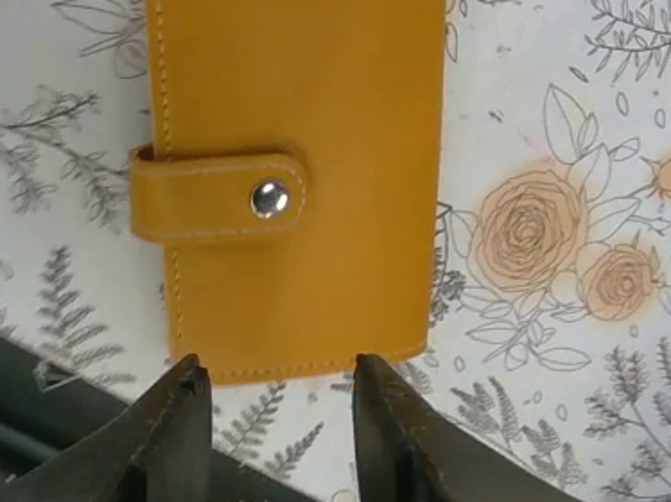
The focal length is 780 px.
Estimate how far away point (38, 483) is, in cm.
8.7
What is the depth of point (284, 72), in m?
0.184
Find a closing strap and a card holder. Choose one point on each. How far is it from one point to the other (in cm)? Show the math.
Closing strap: at (223, 198), depth ≈ 18.8 cm
Card holder: at (286, 165), depth ≈ 18.8 cm
Difference across the image ≈ 1.7 cm
Depth difference = 18.8 − 18.8 = 0.0 cm
Distance = √(difference across the image² + depth difference²) = √(1.7² + 0.0²) = 1.7 cm
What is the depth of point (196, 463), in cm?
12.3
